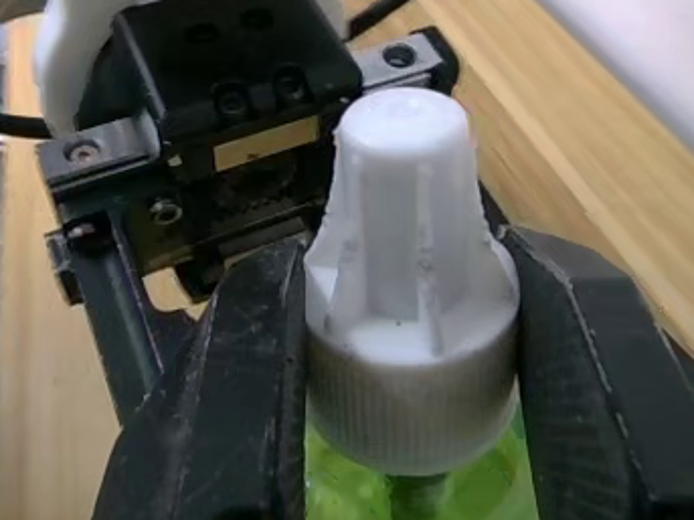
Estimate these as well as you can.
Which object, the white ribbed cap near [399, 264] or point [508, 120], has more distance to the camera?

point [508, 120]

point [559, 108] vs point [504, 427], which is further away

point [559, 108]

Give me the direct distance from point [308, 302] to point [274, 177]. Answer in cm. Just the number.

5.9

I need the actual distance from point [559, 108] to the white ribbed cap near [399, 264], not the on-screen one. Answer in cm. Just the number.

28.7

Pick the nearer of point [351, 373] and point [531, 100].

point [351, 373]

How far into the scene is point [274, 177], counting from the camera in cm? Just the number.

14.6

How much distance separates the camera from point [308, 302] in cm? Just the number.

9.0

